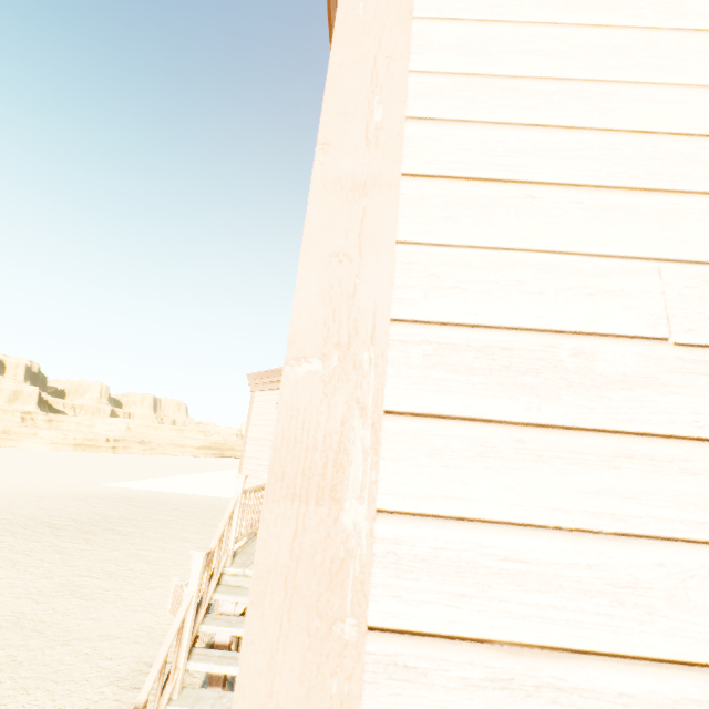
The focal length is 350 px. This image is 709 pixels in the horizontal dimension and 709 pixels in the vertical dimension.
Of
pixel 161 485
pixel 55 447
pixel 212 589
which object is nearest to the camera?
pixel 212 589

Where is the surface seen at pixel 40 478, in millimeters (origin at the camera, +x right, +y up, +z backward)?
(-31728, -12478, -35812)

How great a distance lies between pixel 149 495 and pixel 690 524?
1493 inches

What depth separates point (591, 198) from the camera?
2.40 ft

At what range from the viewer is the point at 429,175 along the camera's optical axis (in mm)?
752

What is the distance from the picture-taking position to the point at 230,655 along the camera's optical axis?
3836mm

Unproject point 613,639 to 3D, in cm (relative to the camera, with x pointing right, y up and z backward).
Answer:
(38, -42, -52)

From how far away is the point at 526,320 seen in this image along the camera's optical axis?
2.17 feet

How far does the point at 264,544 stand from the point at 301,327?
356 mm

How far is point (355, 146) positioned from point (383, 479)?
0.66 m

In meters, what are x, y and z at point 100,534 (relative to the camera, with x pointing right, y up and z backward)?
(-13.11, -9.28, -18.28)

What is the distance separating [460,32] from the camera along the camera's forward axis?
0.86 m

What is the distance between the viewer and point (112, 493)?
101ft

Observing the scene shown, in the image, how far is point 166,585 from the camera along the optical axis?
1279cm

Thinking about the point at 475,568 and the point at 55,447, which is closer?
the point at 475,568

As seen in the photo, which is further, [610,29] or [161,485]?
[161,485]

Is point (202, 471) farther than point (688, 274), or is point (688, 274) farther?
point (202, 471)

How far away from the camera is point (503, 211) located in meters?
0.73

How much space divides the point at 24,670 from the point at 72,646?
1.08 meters

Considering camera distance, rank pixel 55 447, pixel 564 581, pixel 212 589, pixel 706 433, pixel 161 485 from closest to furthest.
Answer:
pixel 564 581, pixel 706 433, pixel 212 589, pixel 161 485, pixel 55 447

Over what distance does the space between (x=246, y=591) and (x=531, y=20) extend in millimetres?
5501

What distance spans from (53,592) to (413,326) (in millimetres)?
16551

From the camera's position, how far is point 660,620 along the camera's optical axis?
0.53 m
